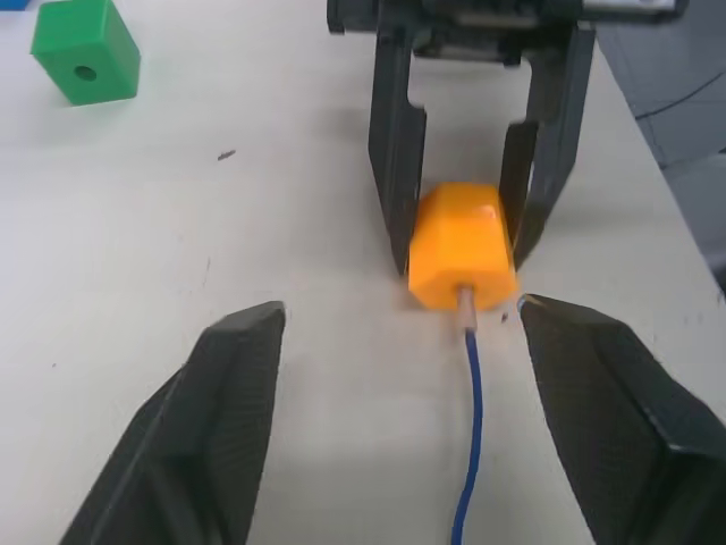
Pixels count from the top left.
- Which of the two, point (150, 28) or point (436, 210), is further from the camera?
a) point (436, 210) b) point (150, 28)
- b) point (150, 28)
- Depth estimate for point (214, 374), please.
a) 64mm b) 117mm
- a) 64mm
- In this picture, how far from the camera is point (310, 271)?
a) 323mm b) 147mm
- b) 147mm
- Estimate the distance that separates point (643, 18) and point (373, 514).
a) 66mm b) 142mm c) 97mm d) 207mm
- b) 142mm
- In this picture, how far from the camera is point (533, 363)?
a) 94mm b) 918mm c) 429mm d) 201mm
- a) 94mm
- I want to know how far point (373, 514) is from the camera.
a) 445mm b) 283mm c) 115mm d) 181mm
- c) 115mm
